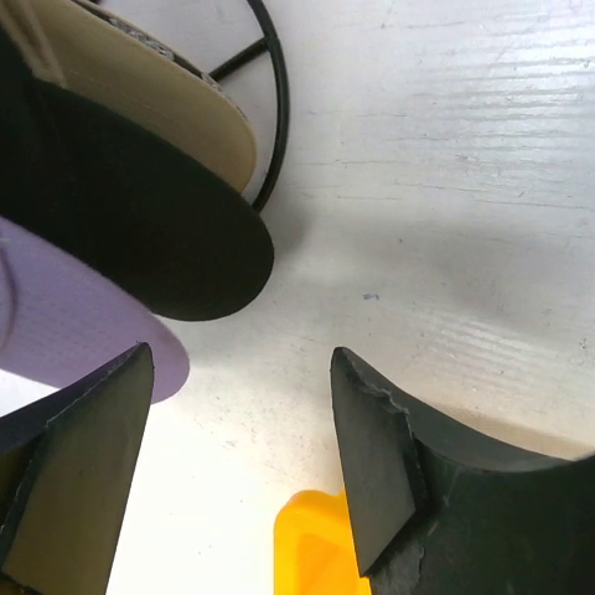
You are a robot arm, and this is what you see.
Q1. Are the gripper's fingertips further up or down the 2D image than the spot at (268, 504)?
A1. up

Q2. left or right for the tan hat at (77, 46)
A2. left

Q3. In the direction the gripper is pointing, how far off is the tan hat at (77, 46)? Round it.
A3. 3 centimeters

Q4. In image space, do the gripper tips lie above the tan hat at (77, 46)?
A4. no

